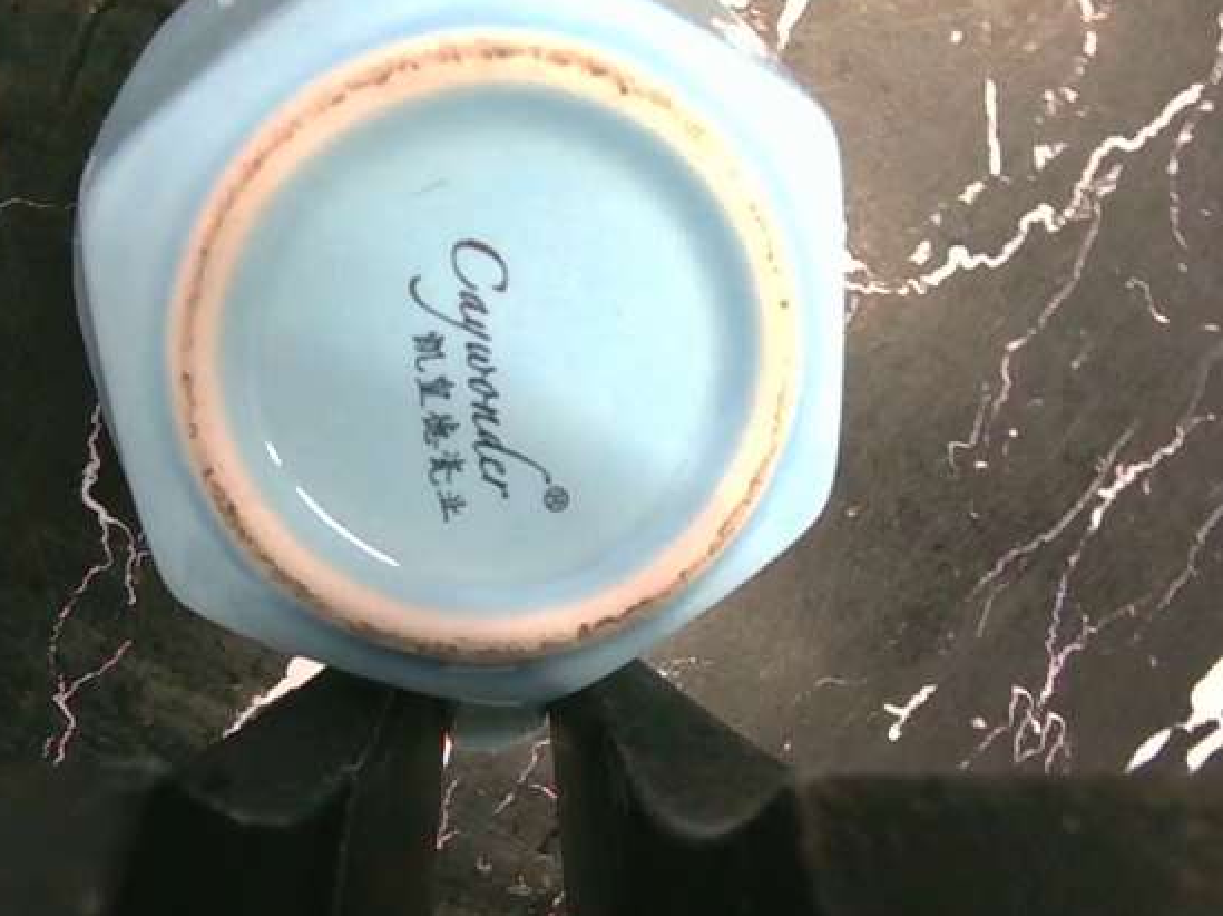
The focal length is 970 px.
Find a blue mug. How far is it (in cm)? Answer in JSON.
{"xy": [460, 219], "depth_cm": 6.7}
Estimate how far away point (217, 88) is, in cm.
6.4
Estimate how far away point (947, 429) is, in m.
0.20
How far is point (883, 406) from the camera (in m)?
0.20
